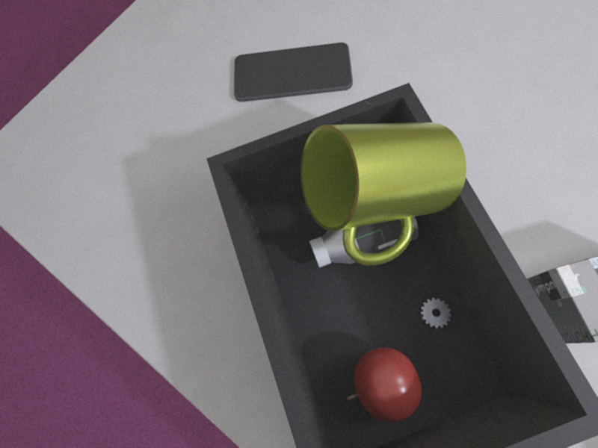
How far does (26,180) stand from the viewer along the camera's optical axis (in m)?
0.49

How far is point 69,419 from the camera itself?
992mm

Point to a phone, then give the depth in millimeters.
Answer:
(292, 72), 495 millimeters

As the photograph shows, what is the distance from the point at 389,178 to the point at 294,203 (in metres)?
0.20

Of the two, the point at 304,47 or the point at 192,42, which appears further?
the point at 192,42

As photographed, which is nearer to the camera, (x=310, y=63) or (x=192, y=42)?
(x=310, y=63)

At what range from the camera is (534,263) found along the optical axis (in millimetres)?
388

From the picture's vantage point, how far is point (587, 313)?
0.988 ft

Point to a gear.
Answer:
(439, 310)

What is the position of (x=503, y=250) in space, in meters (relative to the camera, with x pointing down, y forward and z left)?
(0.020, 0.278, -0.156)

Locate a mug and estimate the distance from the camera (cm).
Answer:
(384, 175), 24.9 cm

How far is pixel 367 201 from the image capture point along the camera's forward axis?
24.9cm

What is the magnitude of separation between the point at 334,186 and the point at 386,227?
8.3 centimetres

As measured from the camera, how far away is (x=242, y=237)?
0.30 meters

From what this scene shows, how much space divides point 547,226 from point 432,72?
0.24m

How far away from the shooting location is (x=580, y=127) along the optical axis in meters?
0.43

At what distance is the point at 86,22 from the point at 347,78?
1520 mm

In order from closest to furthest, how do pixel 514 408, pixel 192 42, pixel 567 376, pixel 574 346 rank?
pixel 567 376 → pixel 514 408 → pixel 574 346 → pixel 192 42

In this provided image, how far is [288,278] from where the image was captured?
40.8 centimetres

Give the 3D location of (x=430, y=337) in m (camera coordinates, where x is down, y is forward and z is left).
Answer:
(0.116, 0.372, -0.134)
